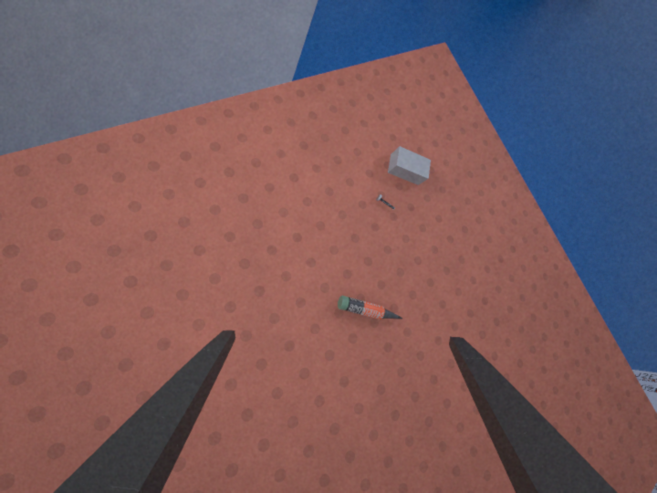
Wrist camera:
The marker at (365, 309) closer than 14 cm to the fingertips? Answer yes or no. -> No.
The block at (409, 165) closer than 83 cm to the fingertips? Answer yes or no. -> Yes.
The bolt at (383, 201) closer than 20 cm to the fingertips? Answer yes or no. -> No.
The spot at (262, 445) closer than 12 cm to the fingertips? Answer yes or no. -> No.
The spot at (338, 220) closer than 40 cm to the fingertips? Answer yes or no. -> Yes.
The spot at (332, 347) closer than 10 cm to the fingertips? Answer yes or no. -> No.
